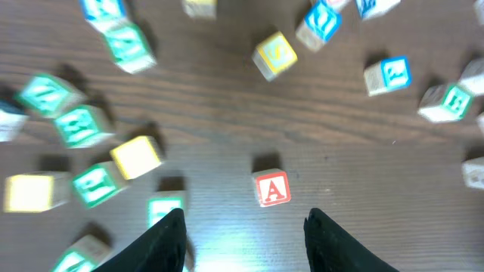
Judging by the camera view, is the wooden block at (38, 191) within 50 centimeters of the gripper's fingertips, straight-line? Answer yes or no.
Yes.
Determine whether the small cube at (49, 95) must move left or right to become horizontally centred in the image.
Right.
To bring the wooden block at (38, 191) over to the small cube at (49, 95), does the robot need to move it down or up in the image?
Up.
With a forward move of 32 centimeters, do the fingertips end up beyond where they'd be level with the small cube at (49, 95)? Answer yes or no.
Yes.
